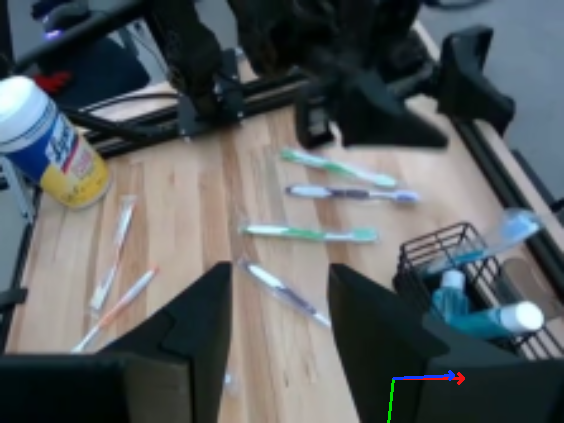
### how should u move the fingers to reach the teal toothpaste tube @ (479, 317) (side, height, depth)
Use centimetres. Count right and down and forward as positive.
(+20.9, +16.1, +20.1)

